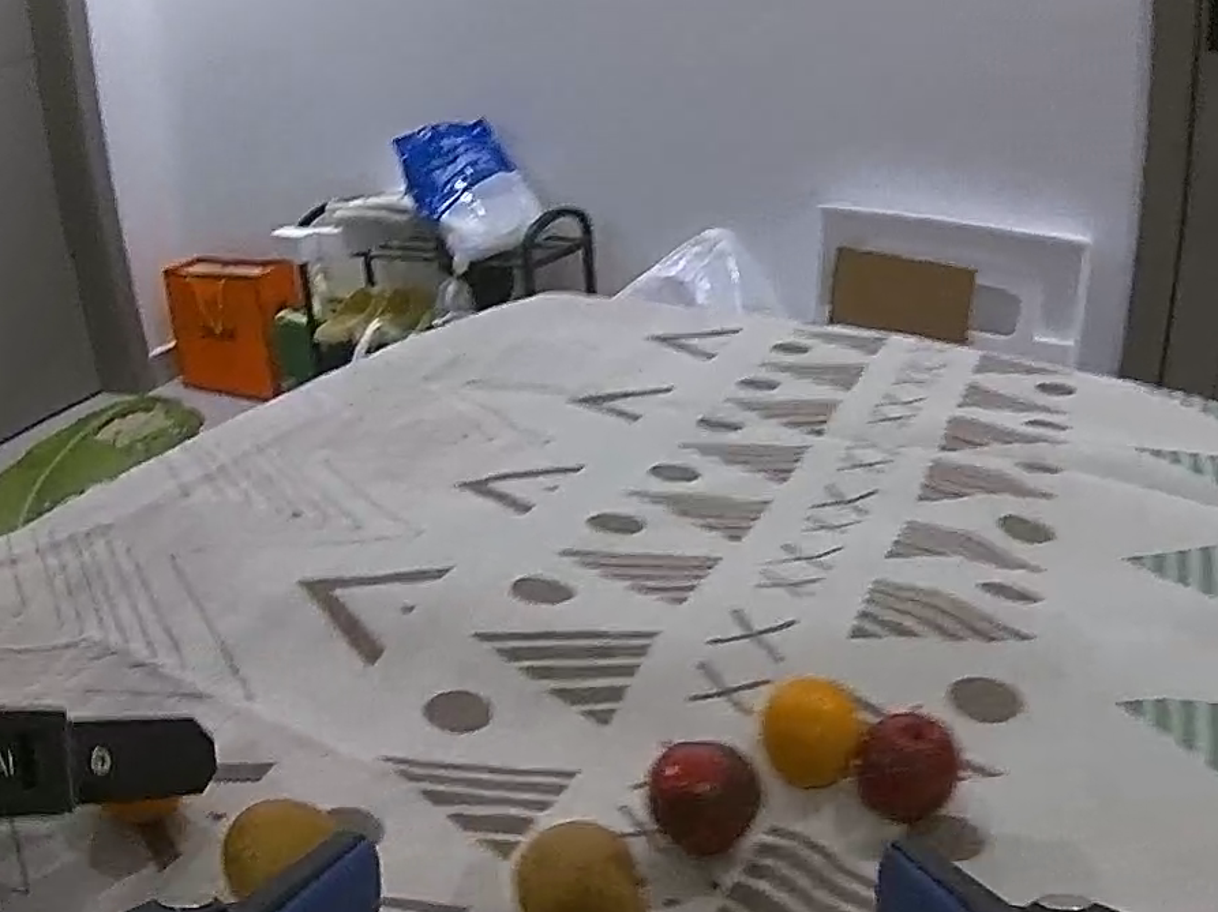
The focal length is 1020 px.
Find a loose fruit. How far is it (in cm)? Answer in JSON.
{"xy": [708, 798], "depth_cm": 20.9}
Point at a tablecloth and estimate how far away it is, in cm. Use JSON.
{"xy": [599, 525], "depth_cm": 33.3}
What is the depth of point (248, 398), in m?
2.452
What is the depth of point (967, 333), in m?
1.590
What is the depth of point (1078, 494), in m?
0.339
